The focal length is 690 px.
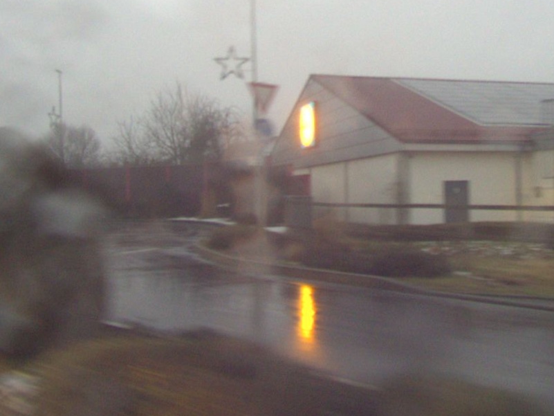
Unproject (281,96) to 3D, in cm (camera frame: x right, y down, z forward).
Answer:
(12, -249, 1570)

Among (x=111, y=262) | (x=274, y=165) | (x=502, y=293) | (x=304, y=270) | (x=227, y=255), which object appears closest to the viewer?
(x=111, y=262)

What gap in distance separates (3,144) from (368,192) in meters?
26.1

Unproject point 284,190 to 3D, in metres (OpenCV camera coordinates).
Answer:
(0.30, -0.65, 25.91)

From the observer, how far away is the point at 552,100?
26098mm

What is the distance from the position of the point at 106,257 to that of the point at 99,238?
0.67 ft

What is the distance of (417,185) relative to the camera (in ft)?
90.8

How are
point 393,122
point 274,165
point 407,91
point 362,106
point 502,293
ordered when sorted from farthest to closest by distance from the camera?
1. point 407,91
2. point 362,106
3. point 393,122
4. point 274,165
5. point 502,293

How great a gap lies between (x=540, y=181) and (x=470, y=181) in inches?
116

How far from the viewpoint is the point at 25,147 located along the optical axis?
5892 millimetres

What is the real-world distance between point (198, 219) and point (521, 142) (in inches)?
574

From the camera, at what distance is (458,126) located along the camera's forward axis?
30194 mm

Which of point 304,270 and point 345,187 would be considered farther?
point 345,187

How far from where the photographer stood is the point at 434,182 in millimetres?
27861

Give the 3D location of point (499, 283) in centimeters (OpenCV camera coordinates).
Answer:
(343, 113, 1057)

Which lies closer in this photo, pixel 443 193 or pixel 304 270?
pixel 304 270

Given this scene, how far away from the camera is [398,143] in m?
27.3

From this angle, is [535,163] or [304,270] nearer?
[304,270]

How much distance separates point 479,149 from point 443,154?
1500 mm

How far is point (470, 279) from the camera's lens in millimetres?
10983

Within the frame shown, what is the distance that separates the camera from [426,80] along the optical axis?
40.9m

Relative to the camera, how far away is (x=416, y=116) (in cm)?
3157

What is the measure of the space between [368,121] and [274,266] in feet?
61.6
